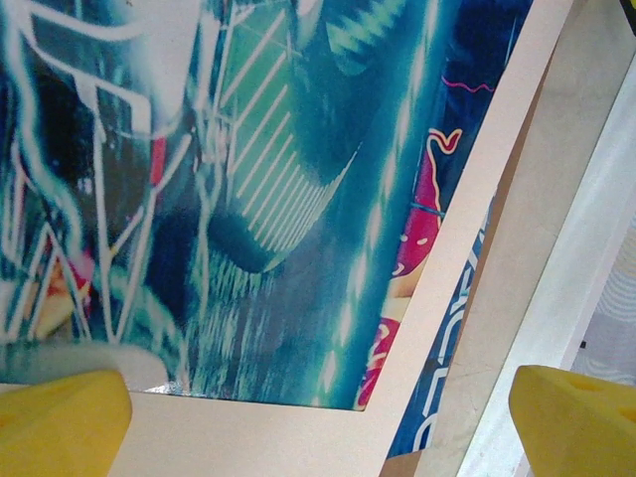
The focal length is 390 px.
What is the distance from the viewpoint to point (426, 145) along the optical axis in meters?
0.136

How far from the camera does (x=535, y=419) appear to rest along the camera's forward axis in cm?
8.4

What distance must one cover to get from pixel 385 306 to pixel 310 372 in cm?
3.6

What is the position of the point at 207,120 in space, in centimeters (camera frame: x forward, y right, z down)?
(9.0, -2.4, -2.8)

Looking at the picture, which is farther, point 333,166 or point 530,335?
point 530,335

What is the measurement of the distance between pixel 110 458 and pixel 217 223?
60 mm

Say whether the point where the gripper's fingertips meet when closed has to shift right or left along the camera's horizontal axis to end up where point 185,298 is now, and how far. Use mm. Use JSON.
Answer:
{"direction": "left", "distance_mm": 32}

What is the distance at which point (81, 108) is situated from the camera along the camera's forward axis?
76mm

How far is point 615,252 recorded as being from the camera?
21.2cm

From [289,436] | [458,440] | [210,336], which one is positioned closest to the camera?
[210,336]

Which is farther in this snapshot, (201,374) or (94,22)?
(201,374)

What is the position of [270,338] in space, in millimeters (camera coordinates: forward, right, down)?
(115, -12, 29)

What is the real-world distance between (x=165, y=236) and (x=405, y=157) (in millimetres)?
82

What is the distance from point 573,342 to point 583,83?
136 millimetres

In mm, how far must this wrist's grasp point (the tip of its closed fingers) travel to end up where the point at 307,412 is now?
43

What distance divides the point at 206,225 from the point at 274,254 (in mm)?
22

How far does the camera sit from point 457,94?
13.9cm

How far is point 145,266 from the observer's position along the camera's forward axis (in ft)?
0.293

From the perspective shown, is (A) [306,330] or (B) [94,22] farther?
(A) [306,330]

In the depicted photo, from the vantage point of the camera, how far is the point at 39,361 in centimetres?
8.1

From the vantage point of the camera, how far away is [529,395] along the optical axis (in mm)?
86

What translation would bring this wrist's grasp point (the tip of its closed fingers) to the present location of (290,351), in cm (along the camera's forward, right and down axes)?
(2.7, -0.7, -0.1)

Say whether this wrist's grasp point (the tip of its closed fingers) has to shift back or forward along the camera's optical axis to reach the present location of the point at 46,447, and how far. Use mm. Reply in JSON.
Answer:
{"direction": "back", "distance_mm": 24}

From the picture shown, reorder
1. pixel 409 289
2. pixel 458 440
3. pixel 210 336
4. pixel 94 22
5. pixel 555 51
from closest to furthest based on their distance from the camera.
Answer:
pixel 94 22 < pixel 210 336 < pixel 409 289 < pixel 555 51 < pixel 458 440

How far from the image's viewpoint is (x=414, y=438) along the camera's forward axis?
175 mm

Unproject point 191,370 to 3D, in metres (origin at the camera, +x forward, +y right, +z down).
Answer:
(0.101, -0.032, 0.034)
